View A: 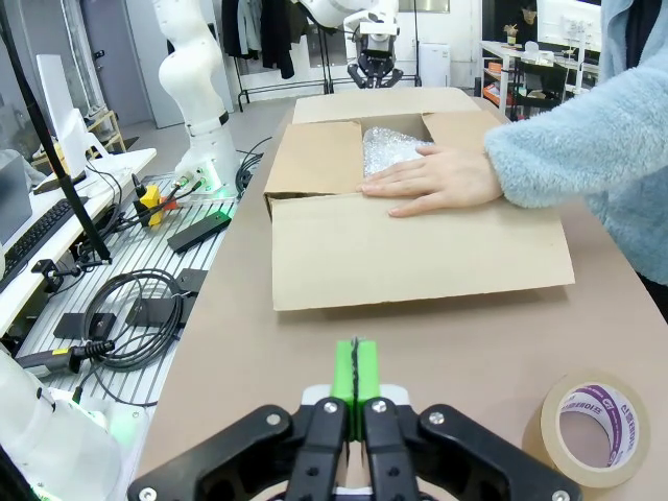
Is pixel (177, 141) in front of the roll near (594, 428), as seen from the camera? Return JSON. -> {"result": false}
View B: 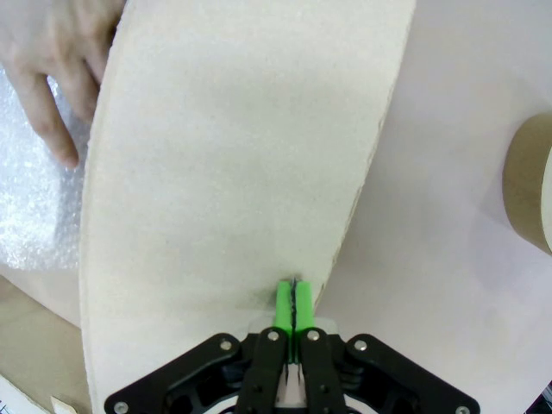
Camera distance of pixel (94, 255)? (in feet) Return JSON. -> {"result_ft": 0.4}
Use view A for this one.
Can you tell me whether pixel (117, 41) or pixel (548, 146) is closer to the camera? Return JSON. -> {"result": "pixel (548, 146)"}
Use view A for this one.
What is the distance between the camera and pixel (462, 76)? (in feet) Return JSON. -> {"result_ft": 12.7}
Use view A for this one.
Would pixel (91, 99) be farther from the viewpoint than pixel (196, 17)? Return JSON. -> {"result": true}
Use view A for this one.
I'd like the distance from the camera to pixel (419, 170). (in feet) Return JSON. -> {"result_ft": 1.3}
